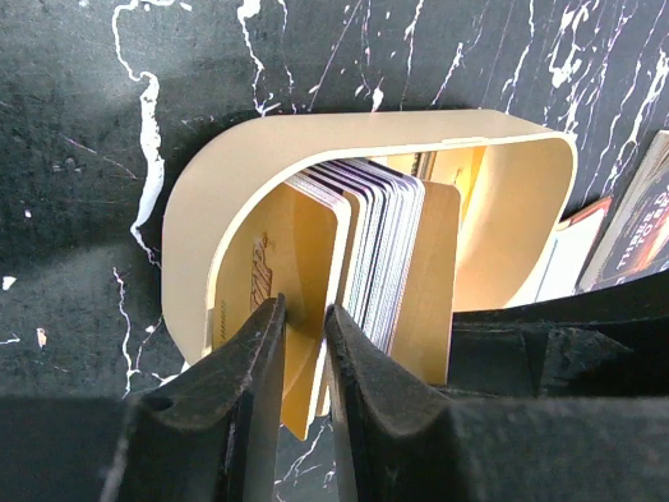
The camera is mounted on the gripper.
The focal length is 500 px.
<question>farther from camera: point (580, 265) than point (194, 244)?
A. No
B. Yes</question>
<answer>B</answer>
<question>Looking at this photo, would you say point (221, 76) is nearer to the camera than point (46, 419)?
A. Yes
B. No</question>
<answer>B</answer>
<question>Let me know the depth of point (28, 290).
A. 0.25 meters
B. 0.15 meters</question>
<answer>B</answer>
